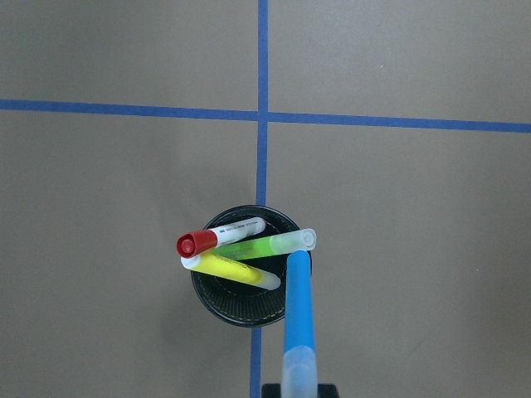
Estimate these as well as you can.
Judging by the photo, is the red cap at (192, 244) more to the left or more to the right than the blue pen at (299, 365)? left
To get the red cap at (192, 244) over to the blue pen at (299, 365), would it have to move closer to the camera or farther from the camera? closer
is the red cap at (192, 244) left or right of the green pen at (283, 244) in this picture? left
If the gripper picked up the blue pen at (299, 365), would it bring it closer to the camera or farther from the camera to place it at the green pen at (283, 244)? farther
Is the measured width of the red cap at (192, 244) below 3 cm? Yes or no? Yes.
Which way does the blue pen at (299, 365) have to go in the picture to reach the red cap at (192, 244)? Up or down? up
